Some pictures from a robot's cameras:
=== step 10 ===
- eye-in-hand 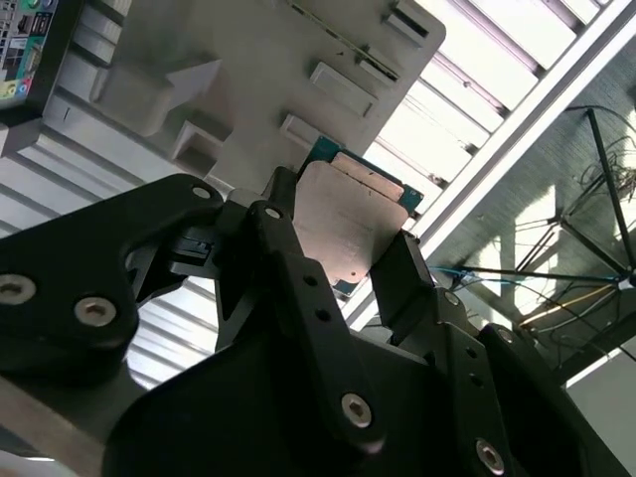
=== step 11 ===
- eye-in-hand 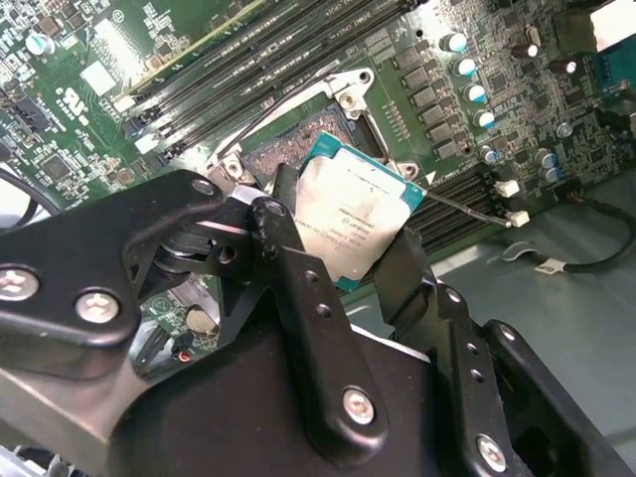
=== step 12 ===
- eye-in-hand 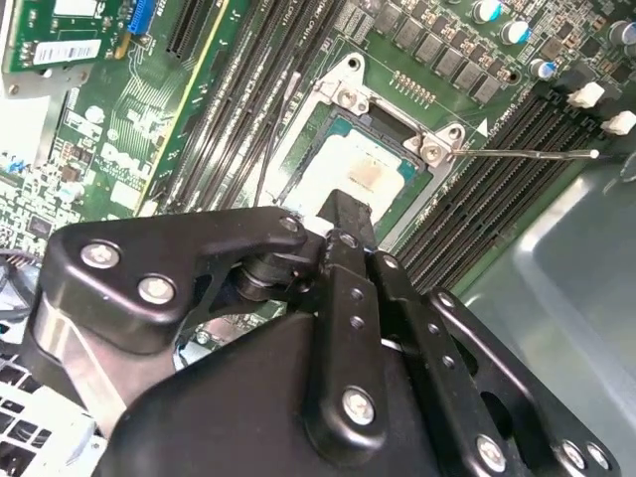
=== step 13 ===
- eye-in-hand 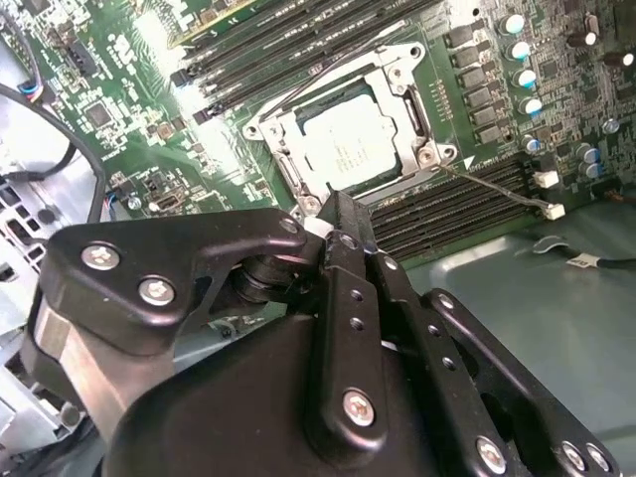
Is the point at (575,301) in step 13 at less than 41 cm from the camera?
yes
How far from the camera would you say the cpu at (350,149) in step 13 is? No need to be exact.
around 21 cm
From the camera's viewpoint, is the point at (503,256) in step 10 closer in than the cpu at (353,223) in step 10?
no
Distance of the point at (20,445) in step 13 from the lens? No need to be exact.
around 23 cm
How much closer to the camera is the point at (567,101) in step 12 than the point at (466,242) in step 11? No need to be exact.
8 cm
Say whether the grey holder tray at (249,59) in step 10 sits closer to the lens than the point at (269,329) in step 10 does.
no
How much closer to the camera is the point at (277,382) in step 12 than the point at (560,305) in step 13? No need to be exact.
11 cm
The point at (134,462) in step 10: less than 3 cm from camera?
no
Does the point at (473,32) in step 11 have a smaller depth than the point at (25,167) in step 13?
yes
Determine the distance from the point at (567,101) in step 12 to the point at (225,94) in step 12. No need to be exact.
around 15 cm
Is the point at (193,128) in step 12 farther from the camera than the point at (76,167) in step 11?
no
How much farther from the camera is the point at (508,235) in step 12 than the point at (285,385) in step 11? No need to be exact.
13 cm
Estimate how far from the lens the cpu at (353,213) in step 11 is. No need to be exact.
around 15 cm
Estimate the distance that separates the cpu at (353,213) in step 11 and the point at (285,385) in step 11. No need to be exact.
around 9 cm
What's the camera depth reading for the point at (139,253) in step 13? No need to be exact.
around 8 cm
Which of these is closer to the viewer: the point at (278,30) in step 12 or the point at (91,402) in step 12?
the point at (91,402) in step 12
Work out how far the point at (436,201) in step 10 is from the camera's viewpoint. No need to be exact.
around 38 cm
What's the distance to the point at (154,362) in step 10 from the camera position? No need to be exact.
around 48 cm
